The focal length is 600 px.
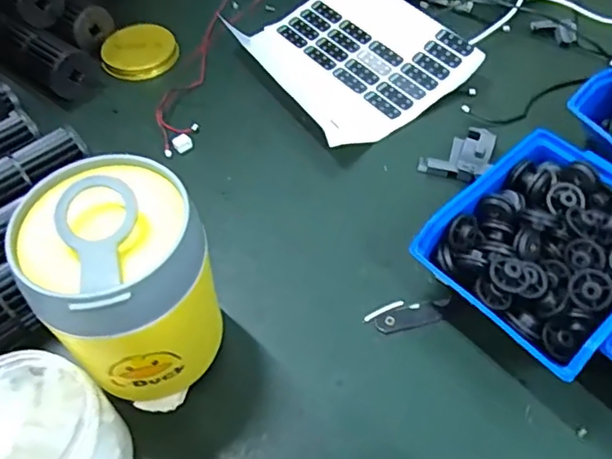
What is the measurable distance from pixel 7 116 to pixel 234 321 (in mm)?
250

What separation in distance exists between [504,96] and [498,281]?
0.237 meters

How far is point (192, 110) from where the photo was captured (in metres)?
0.528

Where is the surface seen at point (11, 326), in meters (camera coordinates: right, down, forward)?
(-0.186, 0.061, 0.380)

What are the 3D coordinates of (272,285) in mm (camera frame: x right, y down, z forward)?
(-23, 39, 419)

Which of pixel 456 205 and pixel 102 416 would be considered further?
pixel 456 205

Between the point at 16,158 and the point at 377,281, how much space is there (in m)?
0.280

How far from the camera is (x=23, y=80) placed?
53.5 centimetres

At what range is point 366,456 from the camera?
349 mm

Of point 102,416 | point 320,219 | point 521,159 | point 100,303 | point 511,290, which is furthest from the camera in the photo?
point 320,219

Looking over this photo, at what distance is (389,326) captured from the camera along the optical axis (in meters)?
0.395

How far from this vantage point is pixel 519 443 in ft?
1.129

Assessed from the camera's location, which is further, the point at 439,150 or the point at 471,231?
the point at 439,150

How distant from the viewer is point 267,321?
40.3 centimetres

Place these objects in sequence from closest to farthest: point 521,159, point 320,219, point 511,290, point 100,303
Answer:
1. point 100,303
2. point 511,290
3. point 521,159
4. point 320,219

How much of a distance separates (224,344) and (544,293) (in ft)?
0.666

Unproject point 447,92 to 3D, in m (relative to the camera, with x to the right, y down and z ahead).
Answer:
(0.126, -0.121, 0.521)

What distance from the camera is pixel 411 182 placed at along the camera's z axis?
46.9 centimetres

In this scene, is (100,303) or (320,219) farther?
(320,219)

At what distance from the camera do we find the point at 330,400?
368mm

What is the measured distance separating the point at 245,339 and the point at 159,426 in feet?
0.241

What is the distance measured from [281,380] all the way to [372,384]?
0.186 feet

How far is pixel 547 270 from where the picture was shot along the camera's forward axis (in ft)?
1.218
